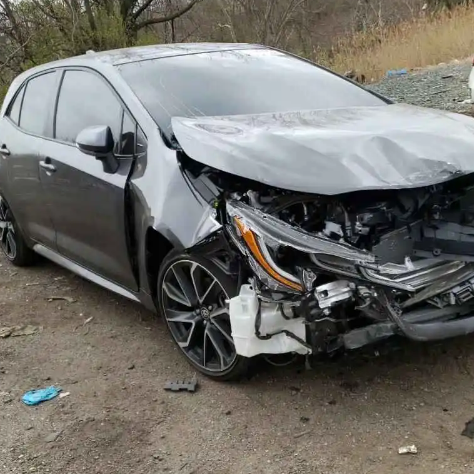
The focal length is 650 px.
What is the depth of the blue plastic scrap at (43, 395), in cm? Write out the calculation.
Edges: (21, 400), (60, 391)
True size ≈ 22.9 cm
Apparent size = √((60 - 21)² + (400 - 391)²) = 40 px
Depth = focal length · true size / apparent size = 650 · 22.9 / 40 = 372.1 cm
